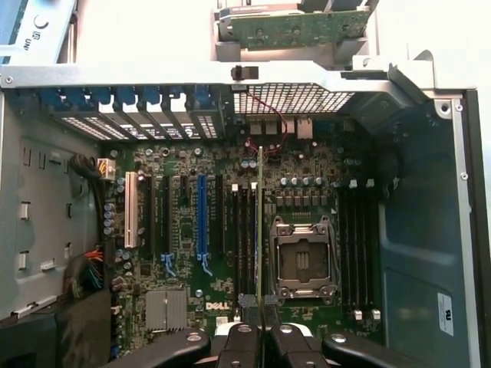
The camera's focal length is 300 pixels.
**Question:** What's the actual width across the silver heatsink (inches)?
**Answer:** 1.8

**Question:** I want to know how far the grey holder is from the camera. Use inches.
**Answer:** 14.3

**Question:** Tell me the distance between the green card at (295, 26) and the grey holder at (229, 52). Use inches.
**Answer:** 3.3

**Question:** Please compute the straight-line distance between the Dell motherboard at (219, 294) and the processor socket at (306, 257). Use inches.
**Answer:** 4.3

